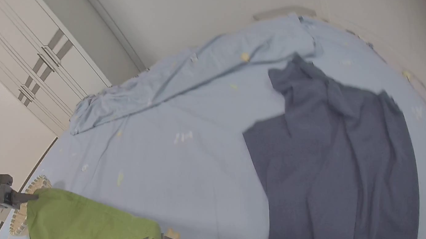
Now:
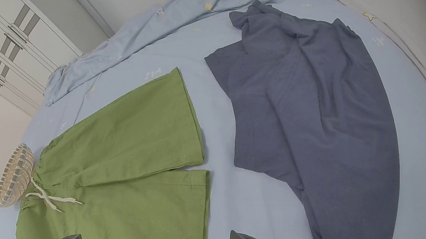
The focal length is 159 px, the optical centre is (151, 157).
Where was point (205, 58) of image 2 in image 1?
[243, 133]
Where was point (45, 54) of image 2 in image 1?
[75, 80]
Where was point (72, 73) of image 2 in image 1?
[99, 108]
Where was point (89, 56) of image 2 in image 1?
[117, 93]
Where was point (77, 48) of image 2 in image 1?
[107, 79]
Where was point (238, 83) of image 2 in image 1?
[278, 178]
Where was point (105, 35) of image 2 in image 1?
[134, 66]
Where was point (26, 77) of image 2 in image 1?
[55, 98]
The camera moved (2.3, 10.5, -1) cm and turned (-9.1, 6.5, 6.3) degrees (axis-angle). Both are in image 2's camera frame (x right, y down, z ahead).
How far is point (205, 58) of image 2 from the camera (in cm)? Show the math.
Match in image 1: (243, 133)
Lens distortion: too large to triangulate
Depth: about 30.9 cm
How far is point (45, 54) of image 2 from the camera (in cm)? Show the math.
Match in image 1: (75, 80)
Lens distortion: too large to triangulate
Depth: about 109.7 cm
